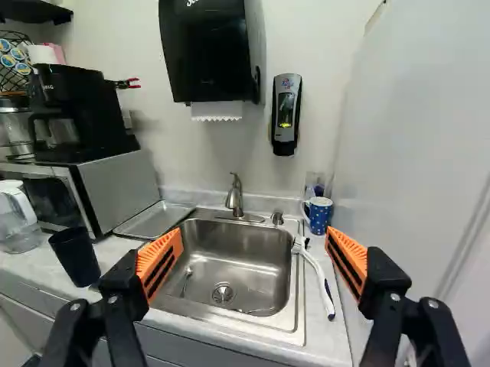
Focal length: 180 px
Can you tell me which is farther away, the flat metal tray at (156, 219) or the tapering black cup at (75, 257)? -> The flat metal tray.
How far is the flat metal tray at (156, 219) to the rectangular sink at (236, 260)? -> About 447 mm.
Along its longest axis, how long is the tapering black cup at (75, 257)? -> About 189 mm.
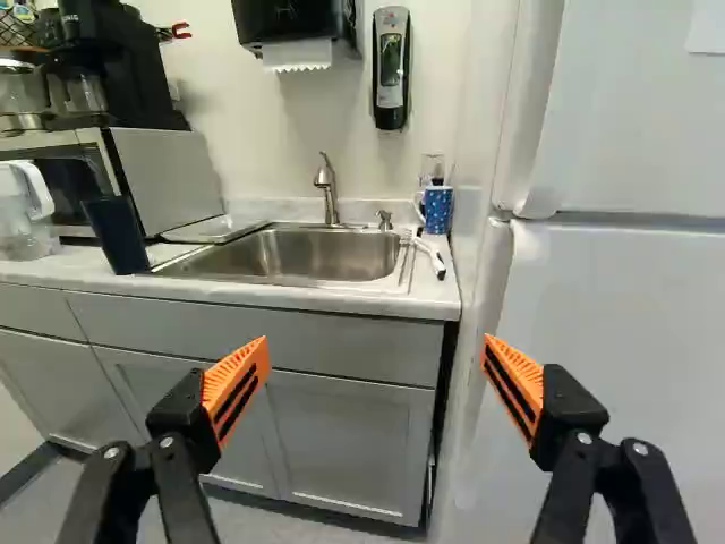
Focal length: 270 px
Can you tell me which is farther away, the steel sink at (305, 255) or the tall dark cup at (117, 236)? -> The steel sink.
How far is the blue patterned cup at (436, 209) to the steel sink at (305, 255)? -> About 493 mm.
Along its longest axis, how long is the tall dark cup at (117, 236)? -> About 179 mm.
